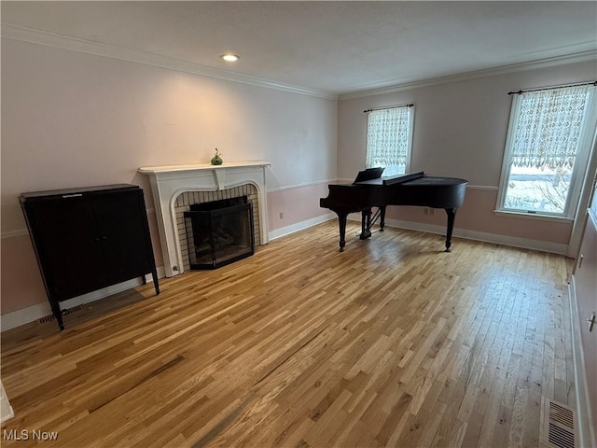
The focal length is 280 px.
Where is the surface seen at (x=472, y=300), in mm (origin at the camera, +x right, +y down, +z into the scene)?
(1698, 742, 2689)

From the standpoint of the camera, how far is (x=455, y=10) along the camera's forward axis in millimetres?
2100

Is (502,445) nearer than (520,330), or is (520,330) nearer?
(502,445)

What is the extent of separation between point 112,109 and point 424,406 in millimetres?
3614

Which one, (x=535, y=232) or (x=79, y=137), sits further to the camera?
(x=535, y=232)

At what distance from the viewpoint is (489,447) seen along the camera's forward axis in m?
1.38

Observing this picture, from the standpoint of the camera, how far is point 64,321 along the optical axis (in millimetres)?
2496

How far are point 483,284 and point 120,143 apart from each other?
4148 millimetres

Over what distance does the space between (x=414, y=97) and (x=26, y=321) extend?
5.69m

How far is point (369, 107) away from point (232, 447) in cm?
523

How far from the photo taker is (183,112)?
3.32 metres

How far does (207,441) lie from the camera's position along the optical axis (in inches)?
56.4

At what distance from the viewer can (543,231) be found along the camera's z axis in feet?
12.5

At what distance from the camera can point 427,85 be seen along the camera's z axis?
173 inches

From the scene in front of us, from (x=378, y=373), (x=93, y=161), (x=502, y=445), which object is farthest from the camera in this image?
(x=93, y=161)

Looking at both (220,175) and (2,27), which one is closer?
(2,27)

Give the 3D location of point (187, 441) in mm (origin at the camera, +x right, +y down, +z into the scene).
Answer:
(-577, 1128, 1427)

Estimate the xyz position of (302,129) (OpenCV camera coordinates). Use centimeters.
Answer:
(7, -169, 491)

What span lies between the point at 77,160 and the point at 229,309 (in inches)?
79.6

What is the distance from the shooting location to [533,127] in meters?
3.66

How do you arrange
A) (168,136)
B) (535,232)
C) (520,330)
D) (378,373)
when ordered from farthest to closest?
(535,232)
(168,136)
(520,330)
(378,373)

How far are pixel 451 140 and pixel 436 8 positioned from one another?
2687 millimetres

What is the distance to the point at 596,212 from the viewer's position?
2465mm
